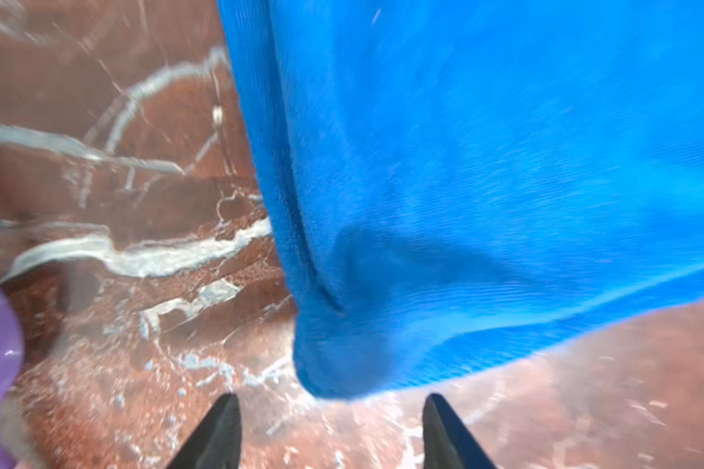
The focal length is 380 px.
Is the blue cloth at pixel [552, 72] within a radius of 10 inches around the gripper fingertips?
Yep.
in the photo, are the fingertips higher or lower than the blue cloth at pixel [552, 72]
Lower.
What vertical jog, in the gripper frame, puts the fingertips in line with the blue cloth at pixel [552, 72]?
2.7 inches up.
